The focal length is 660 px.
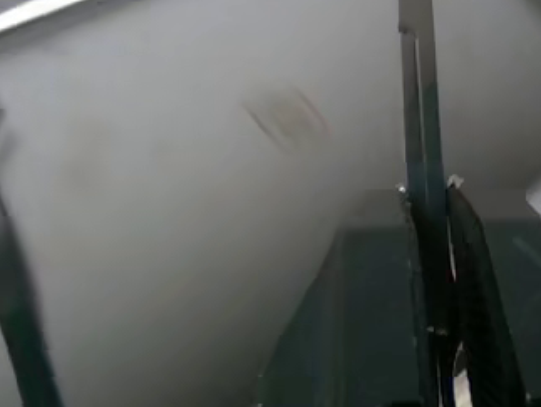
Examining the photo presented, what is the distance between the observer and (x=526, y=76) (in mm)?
241

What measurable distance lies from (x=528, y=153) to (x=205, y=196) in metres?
0.112

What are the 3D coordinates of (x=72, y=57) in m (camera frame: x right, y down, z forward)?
(-0.071, -0.053, 0.246)

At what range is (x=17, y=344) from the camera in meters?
0.192

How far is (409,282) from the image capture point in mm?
70

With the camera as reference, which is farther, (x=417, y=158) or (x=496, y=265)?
(x=417, y=158)

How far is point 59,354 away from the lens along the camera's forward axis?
7.51 inches

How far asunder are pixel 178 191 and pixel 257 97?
0.150 ft

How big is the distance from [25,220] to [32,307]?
30 millimetres

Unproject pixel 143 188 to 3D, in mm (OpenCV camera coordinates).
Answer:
(-40, -5, 219)

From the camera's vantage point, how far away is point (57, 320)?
0.196m

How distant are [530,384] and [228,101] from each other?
18.9 centimetres

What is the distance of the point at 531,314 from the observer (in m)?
0.065

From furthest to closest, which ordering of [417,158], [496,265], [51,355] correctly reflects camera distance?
[51,355] → [417,158] → [496,265]

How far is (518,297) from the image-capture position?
6.6 centimetres

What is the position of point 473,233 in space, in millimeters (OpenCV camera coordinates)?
(24, 4, 77)

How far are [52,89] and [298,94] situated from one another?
0.086 metres

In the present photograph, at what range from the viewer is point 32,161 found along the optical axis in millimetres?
224

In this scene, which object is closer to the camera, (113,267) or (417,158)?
(417,158)

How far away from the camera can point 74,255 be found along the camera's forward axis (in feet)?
0.680

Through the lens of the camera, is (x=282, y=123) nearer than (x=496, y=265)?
No

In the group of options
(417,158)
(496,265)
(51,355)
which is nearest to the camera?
(496,265)

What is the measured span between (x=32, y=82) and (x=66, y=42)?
0.021 metres
